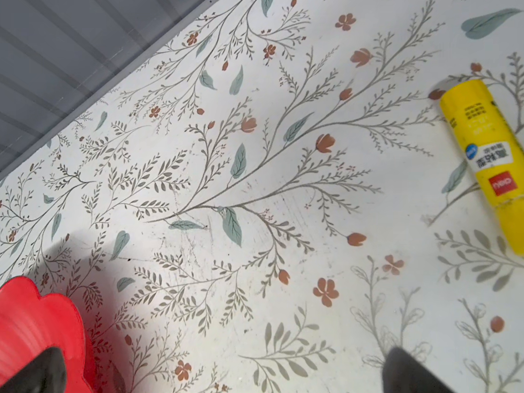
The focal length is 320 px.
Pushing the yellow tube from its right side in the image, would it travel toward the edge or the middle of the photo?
the middle
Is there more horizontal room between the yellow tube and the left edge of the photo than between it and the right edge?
yes
